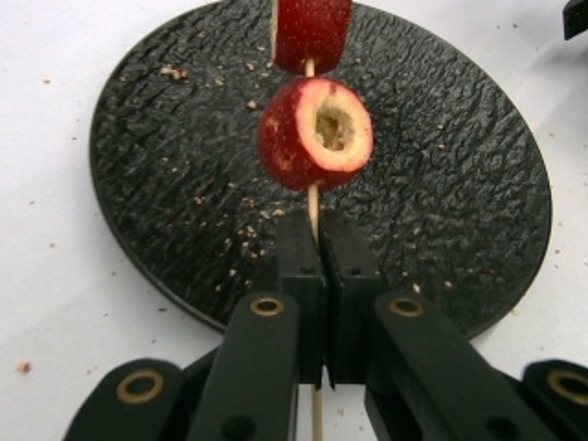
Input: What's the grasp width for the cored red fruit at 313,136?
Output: roughly 2.7 centimeters
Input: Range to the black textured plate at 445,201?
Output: It's about 18.5 centimeters away.
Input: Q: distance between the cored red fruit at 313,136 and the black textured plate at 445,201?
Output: Somewhere around 11.9 centimeters.
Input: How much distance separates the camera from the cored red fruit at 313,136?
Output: Looks like 9.0 centimeters.
